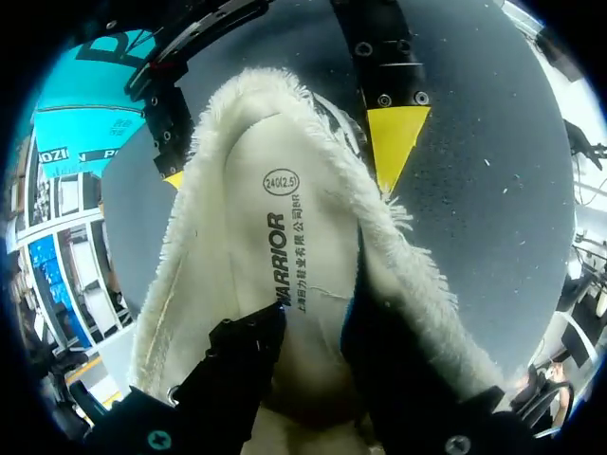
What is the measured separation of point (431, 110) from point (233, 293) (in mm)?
136

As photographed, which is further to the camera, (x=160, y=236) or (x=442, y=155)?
(x=160, y=236)

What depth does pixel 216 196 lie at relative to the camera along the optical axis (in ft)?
0.269

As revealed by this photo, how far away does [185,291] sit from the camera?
65 mm

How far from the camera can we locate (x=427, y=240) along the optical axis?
0.285 feet

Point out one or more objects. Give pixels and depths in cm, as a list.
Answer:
- white printed insole [284,246]: 8.9 cm

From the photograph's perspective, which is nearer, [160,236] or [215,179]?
[215,179]

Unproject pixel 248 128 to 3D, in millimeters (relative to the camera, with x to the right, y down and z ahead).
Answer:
(-28, -47, 77)

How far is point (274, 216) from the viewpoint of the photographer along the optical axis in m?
0.088

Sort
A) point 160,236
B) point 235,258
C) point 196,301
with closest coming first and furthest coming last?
point 196,301, point 235,258, point 160,236

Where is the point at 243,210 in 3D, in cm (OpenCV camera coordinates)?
(-3.2, -1.1, 8.9)

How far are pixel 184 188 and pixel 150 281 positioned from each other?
193 mm

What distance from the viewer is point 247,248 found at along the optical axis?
92 millimetres

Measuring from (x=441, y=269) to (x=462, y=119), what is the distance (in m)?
0.080

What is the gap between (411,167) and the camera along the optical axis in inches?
3.23

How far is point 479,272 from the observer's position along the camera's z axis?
0.080 metres

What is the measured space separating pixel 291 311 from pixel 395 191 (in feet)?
0.252

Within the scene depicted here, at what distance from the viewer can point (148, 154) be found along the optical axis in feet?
0.434
